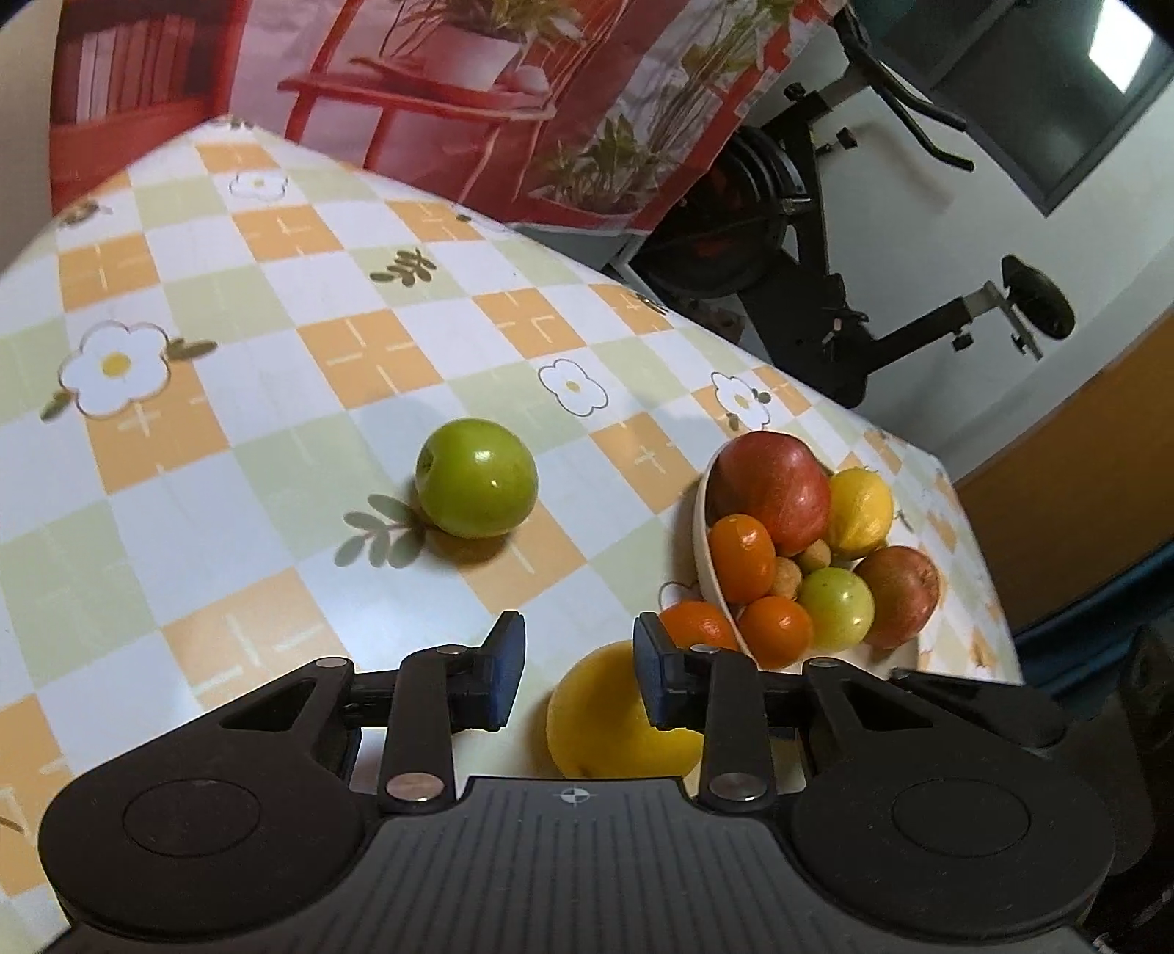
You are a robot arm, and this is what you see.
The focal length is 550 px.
Figure out whether the green apple at column 475, row 472 or the yellow lemon at column 862, row 498 is nearer the camera.
the green apple
What's the camera depth reading for the green fruit at column 837, row 601, in inches?
It's roughly 10.0 in from the lens.
how wide the green apple at column 475, row 472 is, in inches?
My estimate is 1.8 in.
Tell me the distance between the yellow lemon at column 862, row 498 and the exercise bike at column 719, row 243. Report lengths in inches.
Close to 44.3 in.
Give the 3D distance separating the green fruit at column 837, row 601 and the green apple at column 475, row 472. Report lengths in inches.
~7.5 in
